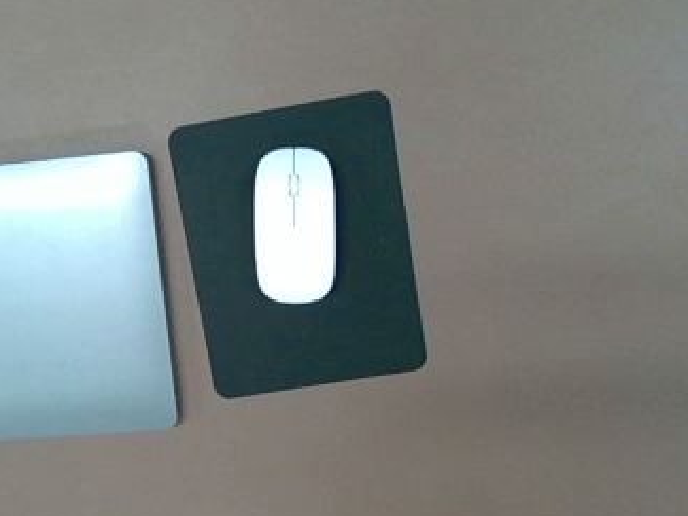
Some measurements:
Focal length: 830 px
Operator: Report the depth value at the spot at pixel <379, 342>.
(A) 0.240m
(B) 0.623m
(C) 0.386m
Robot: B
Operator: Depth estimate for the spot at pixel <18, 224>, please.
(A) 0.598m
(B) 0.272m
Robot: A
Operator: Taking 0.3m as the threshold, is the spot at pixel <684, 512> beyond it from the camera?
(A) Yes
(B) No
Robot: A
